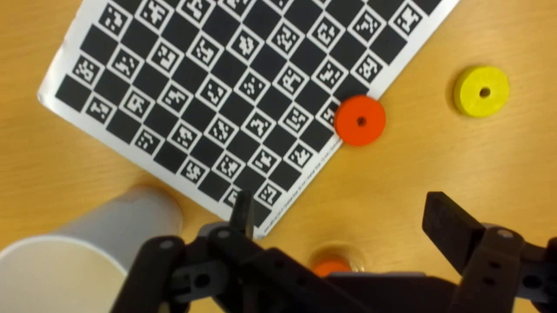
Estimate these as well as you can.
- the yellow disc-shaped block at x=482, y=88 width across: 37mm
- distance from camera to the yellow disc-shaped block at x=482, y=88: 227mm
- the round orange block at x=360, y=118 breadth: 37mm
